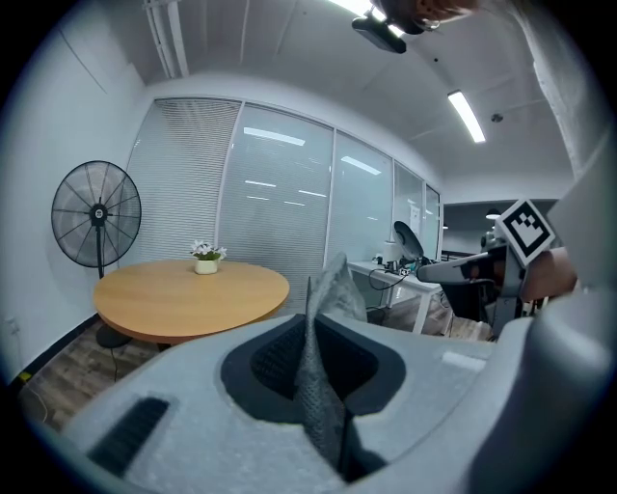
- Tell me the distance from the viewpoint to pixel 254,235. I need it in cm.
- 129.1 cm
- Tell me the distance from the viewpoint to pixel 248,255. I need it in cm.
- 128.4 cm
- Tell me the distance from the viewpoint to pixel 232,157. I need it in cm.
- 115.0 cm
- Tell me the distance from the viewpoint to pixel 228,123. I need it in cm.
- 108.8 cm
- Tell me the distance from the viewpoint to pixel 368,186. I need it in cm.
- 177.3 cm
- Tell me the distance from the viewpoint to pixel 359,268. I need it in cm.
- 151.7 cm
